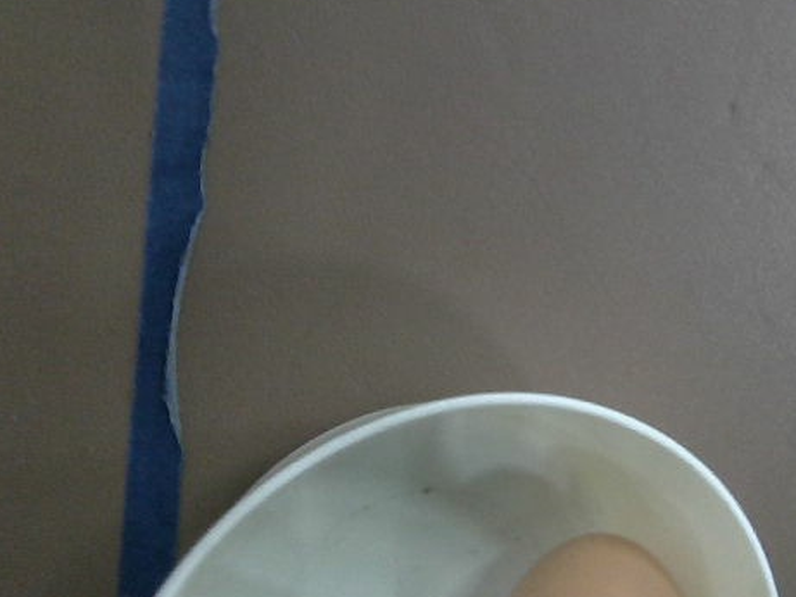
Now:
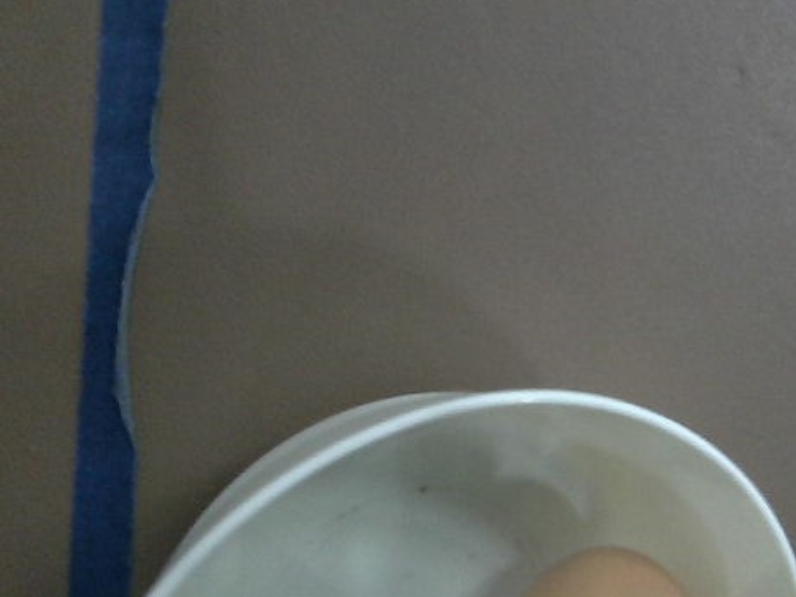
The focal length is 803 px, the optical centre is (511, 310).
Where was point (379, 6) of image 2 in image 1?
[405, 51]
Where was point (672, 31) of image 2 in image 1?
[669, 73]
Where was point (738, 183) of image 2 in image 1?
[729, 211]
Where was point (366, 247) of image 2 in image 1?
[391, 268]
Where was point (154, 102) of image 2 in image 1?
[204, 138]
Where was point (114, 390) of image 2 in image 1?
[164, 397]
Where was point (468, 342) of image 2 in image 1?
[482, 355]
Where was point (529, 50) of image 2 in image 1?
[539, 91]
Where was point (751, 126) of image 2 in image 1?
[742, 159]
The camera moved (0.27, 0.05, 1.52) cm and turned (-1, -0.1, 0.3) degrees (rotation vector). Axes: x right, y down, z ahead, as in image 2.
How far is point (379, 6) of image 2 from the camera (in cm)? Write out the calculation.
Same point in image 1: (405, 51)
Lens distortion: small
Without the rotation = (405, 51) rotated by (1, 0.1, -0.3) degrees = (404, 36)
Shift in y = 36 - 6 = 30 px
Pixels from centre = 36 - 310 = -274 px
Depth = (focal length · move down - pixels from centre · move ahead) / shift = (803 · 0.05 - (-274) · 1.52) / 30 = (40.15 - (-416.48)) / 30 = 456.63 / 30 = 15.2 cm
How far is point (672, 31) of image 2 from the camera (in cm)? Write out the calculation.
Same point in image 1: (669, 73)
Lens distortion: small
Without the rotation = (669, 73) rotated by (1, 0.1, -0.3) degrees = (670, 57)
Shift in y = 57 - 31 = 26 px
Pixels from centre = 57 - 310 = -253 px
Depth = (focal length · move down - pixels from centre · move ahead) / shift = (803 · 0.05 - (-253) · 1.52) / 26 = (40.15 - (-384.56)) / 26 = 424.71 / 26 = 16.3 cm
